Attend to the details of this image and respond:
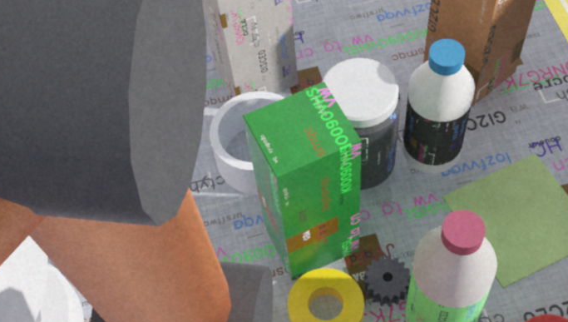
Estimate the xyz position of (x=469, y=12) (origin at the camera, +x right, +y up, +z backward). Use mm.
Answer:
(171, 137, -737)

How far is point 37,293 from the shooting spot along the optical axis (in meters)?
0.649

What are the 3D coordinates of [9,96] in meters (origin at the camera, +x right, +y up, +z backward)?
(-0.080, 0.019, -0.234)

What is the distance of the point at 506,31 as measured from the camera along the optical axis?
2.490ft

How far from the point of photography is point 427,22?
896 mm

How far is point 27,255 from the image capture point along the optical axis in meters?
0.623

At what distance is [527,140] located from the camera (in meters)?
0.806

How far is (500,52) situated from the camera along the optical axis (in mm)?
784

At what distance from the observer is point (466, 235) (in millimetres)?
560

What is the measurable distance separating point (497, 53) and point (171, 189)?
1.870 ft

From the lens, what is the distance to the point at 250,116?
24.05 inches

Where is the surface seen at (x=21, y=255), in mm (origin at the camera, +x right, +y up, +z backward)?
(-202, -73, -613)

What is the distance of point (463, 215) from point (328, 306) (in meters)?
0.205

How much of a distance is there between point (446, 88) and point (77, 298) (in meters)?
0.387

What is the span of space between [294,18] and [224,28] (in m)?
0.189

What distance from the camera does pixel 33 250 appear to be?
2.076 feet

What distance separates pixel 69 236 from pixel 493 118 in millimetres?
596
